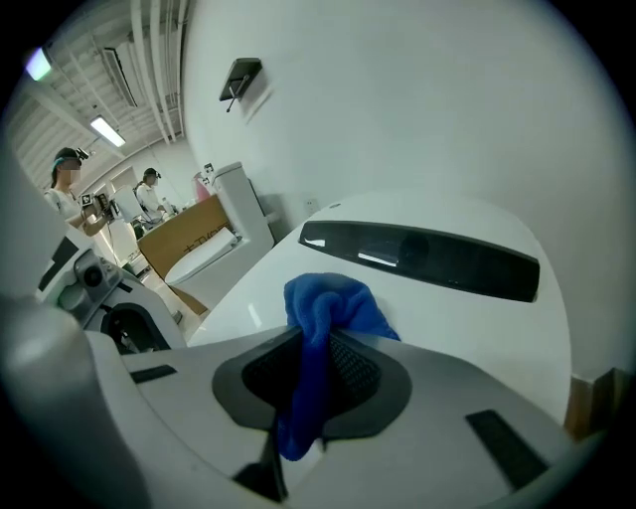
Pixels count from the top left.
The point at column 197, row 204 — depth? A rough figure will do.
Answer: 76 cm.
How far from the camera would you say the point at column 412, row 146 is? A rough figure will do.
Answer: 24 cm.
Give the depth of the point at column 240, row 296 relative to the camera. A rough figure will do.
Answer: 21 cm.
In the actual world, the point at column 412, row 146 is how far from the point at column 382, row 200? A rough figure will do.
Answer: 15 cm.
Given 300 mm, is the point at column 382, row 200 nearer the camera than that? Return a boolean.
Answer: True
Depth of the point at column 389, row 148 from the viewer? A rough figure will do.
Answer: 27 cm.
